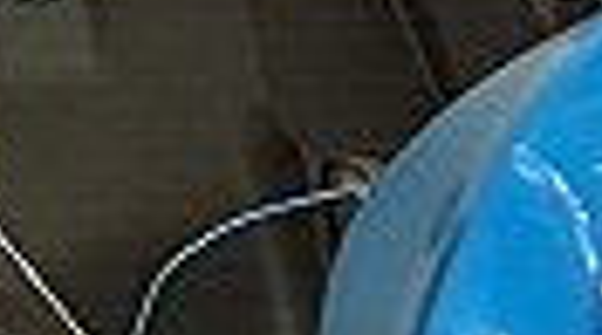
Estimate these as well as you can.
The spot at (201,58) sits 474 mm from the camera.
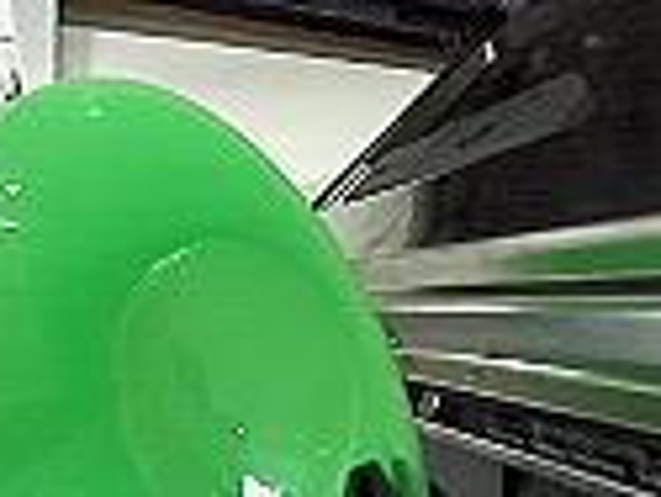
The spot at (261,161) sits 99 mm from the camera.
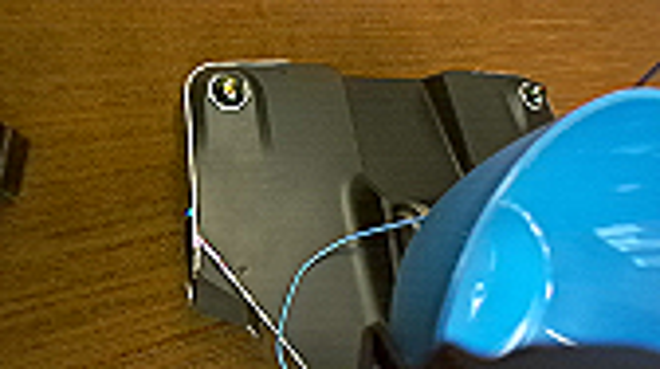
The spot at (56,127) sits 699 mm from the camera.
